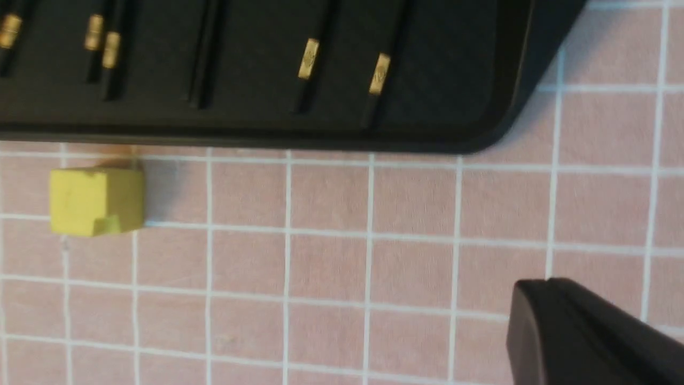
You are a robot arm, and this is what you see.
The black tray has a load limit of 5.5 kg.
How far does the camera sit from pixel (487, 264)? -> Approximately 28.2 cm.
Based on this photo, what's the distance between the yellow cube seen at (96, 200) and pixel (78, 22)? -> Approximately 11.5 cm.
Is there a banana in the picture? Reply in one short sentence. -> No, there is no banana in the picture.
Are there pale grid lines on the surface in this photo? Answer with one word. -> Yes
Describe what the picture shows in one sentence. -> A small yellow block sits on a pinkish surface with a white grid, below a black tray holding thin dark sticks with gold-coloured bands, with a dark gripper part at the lower right.
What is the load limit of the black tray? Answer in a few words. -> 5.5 kg
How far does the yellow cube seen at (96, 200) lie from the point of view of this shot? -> Approximately 28.2 cm.
